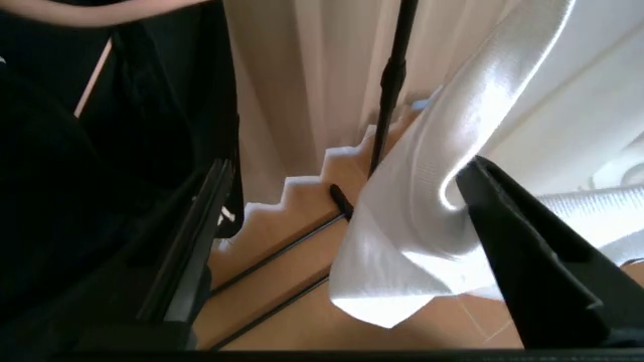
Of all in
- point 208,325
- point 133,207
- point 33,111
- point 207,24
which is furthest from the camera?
point 208,325

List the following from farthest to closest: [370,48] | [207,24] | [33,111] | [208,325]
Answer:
1. [208,325]
2. [370,48]
3. [207,24]
4. [33,111]

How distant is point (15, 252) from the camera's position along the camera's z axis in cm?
19.7

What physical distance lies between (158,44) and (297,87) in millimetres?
569

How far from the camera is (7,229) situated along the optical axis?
0.192 meters

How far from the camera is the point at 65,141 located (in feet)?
0.658

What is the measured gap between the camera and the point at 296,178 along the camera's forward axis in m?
1.222

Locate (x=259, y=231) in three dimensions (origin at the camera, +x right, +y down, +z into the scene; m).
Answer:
(-0.230, 0.184, 1.224)

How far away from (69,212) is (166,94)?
0.414 feet

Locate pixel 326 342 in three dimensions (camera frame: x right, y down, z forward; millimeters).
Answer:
(20, 521, 1059)

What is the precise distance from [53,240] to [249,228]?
1.024m

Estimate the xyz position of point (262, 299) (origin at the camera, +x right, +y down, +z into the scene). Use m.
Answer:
(-0.203, 0.406, 1.134)

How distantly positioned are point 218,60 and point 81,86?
158 mm

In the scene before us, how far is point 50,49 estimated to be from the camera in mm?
243

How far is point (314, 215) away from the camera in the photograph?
1.238 meters

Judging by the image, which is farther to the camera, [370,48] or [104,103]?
[370,48]

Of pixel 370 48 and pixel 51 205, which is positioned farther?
pixel 370 48

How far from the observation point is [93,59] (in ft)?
0.896

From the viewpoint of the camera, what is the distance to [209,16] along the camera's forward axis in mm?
371

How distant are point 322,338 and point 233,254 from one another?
42.8cm

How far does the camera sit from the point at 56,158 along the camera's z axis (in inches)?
7.98

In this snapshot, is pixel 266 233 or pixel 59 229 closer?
pixel 59 229

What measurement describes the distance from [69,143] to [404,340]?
107.4 centimetres
